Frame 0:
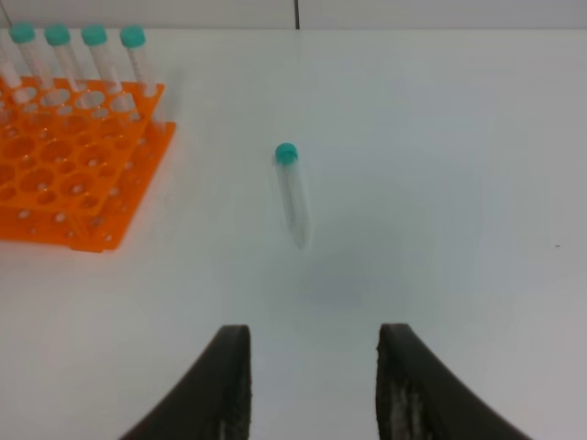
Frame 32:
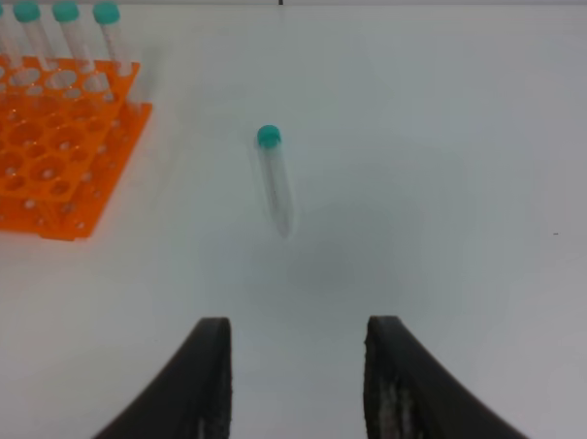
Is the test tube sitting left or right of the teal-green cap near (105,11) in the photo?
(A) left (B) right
B
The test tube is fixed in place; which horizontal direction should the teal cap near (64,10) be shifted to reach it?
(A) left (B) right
B
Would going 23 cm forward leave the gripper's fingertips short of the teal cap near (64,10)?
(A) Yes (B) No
A
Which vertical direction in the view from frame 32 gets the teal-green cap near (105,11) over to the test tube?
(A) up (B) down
B
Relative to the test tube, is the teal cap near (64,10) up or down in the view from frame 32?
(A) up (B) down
A
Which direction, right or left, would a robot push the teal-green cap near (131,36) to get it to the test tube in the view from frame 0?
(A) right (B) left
A
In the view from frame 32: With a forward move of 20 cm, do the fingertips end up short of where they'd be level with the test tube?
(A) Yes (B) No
A
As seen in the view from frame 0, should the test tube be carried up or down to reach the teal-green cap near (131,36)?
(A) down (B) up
B
